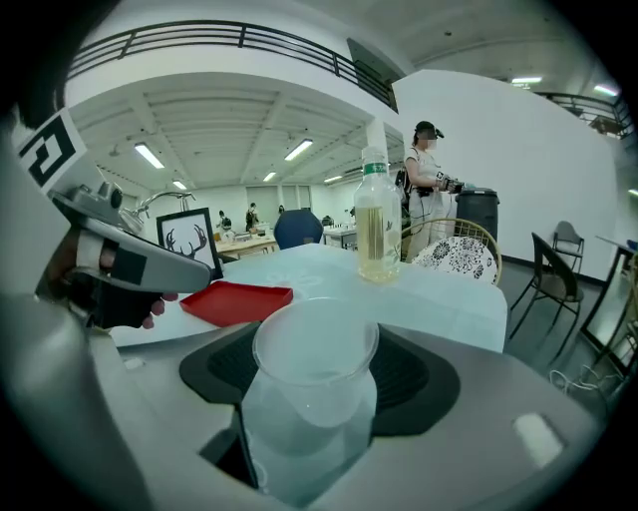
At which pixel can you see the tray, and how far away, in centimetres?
<239, 300>, 24.2 cm

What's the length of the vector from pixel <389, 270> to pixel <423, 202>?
~128.2 cm

